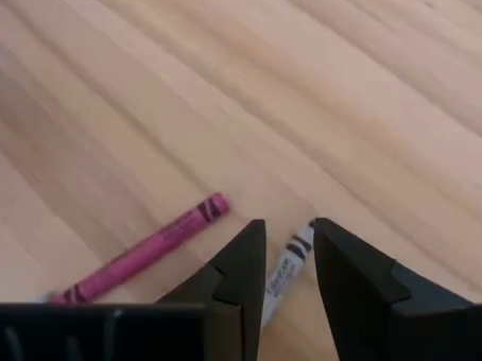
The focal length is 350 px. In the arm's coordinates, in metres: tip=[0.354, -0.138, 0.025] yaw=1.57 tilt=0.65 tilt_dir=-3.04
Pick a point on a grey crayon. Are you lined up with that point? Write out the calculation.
Grey crayon: at (282, 274)
Spot straight below the gripper: (293, 239)
Offset right in the picture ≈ -0.005 m
Offset up in the picture ≈ -0.013 m
Picture right, in the arm's axes = (cos(yaw), sin(yaw)) = (cos(1.57), sin(1.57)) = (0.001, 1.000)
Picture up, in the arm's axes = (-sin(yaw), cos(yaw)) = (-1.000, 0.001)
Move = offset right * picture right + offset up * picture up = -0.005 * (0.001, 1.000) + (-0.013) * (-1.000, 0.001) = (0.013, -0.005) m
Target = tip + move = (0.354, -0.138) + (0.013, -0.005) = (0.367, -0.143) m
Distance to move = sqrt(0.013^2 + (-0.005)^2) = 0.014 m
Lined up (within 0.02 m)? 0.014 < 0.02, so yes
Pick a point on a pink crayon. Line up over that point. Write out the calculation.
Pink crayon: at (141, 252)
Spot straight below the gripper: (293, 239)
Offset right in the picture ≈ -0.060 m
Offset up in the picture ≈ -0.004 m
Picture right, in the arm's axes = (cos(yaw), sin(yaw)) = (cos(1.57), sin(1.57)) = (0.001, 1.000)
Picture up, in the arm's axes = (-sin(yaw), cos(yaw)) = (-1.000, 0.001)
Move = offset right * picture right + offset up * picture up = -0.060 * (0.001, 1.000) + (-0.004) * (-1.000, 0.001) = (0.004, -0.060) m
Target = tip + move = (0.354, -0.138) + (0.004, -0.060) = (0.358, -0.198) m
Distance to move = sqrt(0.004^2 + (-0.060)^2) = 0.060 m
Lined up before the move (within 0.02 m)? 0.060 >= 0.02, so no
